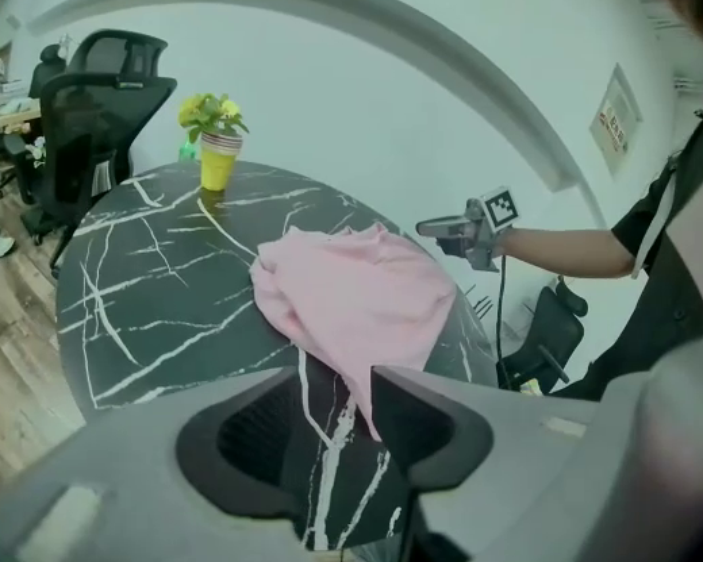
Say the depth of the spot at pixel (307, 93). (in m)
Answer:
0.671 metres.
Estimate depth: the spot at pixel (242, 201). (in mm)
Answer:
330 millimetres.
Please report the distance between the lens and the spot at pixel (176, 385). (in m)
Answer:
0.112 metres.
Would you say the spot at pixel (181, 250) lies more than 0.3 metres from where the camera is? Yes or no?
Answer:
No.
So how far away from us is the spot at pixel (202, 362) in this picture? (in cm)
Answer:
13.5 centimetres.
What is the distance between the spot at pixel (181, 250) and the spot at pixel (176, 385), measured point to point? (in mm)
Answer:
157 millimetres.
